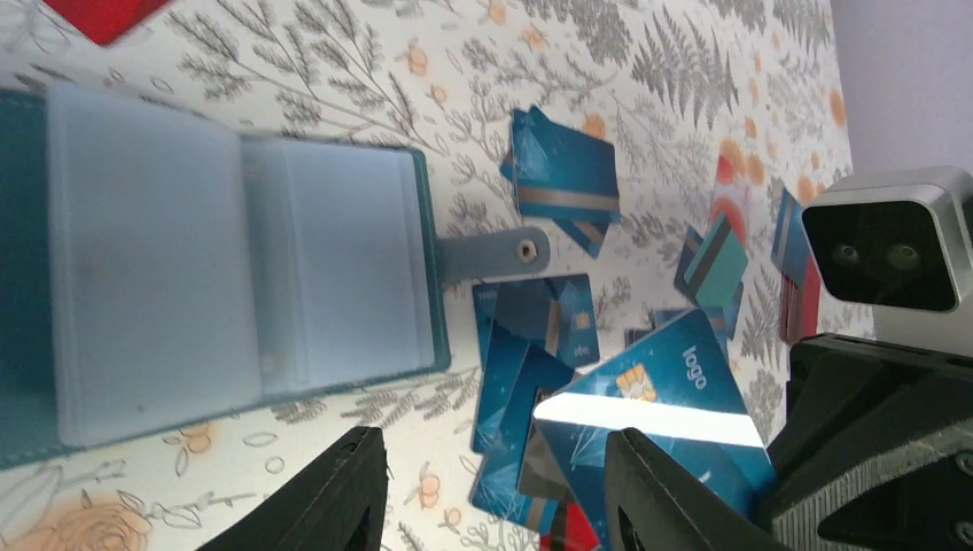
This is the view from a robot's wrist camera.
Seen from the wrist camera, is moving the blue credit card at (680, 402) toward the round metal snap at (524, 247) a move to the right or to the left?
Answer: Left.
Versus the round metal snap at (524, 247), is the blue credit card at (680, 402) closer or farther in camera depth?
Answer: Closer.
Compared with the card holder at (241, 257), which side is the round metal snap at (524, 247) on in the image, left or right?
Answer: Right.
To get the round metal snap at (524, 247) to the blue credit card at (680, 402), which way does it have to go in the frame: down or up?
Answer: Down.
